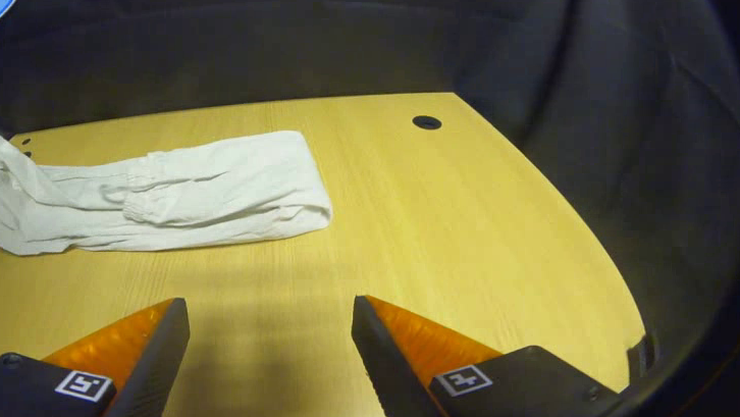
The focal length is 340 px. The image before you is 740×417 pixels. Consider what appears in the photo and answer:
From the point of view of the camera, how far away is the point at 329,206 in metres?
0.397

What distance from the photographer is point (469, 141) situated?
0.568 meters

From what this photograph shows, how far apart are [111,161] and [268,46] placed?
0.373 metres

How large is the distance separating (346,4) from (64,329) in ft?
2.246

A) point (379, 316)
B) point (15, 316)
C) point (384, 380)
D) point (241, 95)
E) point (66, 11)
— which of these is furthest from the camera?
point (241, 95)

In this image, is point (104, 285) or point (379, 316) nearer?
point (379, 316)

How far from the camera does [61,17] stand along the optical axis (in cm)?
26.4

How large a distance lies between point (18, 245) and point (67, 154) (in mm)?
266

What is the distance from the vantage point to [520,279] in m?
0.360

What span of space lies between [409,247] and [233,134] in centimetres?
37.0

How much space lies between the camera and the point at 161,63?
0.438m

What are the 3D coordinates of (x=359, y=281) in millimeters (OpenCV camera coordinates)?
(-8, 88, 341)

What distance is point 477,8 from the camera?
53.2 centimetres

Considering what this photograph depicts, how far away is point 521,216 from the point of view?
1.443 feet

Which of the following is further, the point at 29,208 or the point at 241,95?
the point at 241,95

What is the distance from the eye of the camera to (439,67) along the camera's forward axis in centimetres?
64.6

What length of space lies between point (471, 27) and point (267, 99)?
1.555 feet

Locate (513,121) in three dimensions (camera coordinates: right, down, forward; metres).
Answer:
(0.389, -0.229, 0.769)

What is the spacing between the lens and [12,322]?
0.605 ft

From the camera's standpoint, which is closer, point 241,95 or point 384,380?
point 384,380

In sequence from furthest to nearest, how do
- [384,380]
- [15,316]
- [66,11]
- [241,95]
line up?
[241,95] → [66,11] → [15,316] → [384,380]

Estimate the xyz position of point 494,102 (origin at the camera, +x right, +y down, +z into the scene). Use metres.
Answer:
(0.329, -0.275, 0.738)

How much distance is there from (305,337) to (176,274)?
6.36 inches
